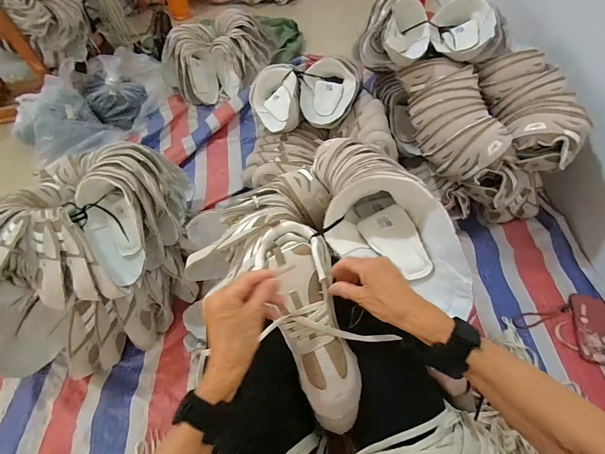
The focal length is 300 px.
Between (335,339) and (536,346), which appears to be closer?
(335,339)

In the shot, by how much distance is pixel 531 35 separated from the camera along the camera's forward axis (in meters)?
0.929

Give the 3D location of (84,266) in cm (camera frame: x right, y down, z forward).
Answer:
(-42.5, 7.7, 59.0)

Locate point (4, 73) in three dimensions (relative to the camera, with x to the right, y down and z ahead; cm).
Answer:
(-139.4, -71.8, 141.7)

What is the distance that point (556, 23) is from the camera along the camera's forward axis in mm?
831

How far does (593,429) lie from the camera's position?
237 millimetres

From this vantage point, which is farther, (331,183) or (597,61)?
(597,61)

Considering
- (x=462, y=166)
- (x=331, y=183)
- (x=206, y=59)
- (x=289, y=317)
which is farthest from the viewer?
(x=206, y=59)

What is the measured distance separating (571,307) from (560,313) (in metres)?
0.032

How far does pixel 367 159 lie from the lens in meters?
0.596

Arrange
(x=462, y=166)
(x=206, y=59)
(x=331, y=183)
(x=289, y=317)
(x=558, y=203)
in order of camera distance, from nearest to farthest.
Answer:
1. (x=289, y=317)
2. (x=331, y=183)
3. (x=462, y=166)
4. (x=558, y=203)
5. (x=206, y=59)

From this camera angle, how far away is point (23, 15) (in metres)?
1.005

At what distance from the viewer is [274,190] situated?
2.120 feet

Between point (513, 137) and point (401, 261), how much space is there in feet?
1.415

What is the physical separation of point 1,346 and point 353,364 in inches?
28.73

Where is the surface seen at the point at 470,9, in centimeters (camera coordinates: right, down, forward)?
(46.1, -59.6, 83.0)

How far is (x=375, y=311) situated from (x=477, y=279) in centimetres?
58.3

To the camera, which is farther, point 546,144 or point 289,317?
point 546,144

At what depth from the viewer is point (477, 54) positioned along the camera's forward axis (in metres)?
0.758

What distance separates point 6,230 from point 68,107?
0.662m

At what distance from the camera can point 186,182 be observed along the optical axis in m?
0.836

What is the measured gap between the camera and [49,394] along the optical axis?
26.82 inches

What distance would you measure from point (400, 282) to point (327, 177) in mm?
325
